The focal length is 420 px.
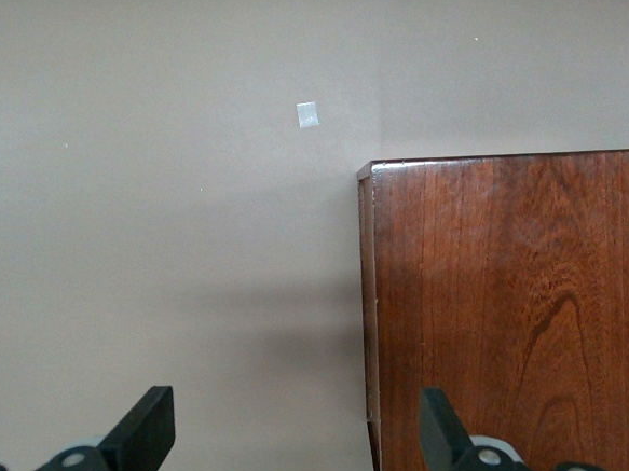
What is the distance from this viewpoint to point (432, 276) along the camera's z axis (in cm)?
33.4

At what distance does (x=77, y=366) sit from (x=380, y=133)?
51.5cm

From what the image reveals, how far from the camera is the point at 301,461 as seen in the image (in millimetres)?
577

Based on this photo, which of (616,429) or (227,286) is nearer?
(616,429)

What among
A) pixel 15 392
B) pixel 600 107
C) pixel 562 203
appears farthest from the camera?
pixel 15 392

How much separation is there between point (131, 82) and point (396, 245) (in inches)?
16.13

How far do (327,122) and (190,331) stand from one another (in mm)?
329

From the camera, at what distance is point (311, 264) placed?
548 millimetres

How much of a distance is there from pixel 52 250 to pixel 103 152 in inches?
5.86

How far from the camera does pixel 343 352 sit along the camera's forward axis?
55.9cm

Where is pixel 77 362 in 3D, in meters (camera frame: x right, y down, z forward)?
(-0.325, 0.174, 0.573)

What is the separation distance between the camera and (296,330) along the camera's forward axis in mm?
557

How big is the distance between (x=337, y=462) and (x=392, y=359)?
1.047 feet

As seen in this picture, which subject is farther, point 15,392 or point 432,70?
point 15,392

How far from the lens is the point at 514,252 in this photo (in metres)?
0.330

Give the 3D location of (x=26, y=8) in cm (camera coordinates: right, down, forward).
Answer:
(-35.7, -28.2, 52.6)

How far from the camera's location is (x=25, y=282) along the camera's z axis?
1.851 ft

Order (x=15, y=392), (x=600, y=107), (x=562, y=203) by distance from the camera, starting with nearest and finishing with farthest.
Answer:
1. (x=562, y=203)
2. (x=600, y=107)
3. (x=15, y=392)

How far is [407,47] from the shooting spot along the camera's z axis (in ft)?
1.689

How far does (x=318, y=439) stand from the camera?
1.879ft

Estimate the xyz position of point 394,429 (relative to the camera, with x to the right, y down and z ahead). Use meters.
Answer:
(0.068, 0.164, 0.349)

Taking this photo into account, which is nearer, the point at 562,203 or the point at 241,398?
the point at 562,203

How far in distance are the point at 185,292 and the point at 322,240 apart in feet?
0.639
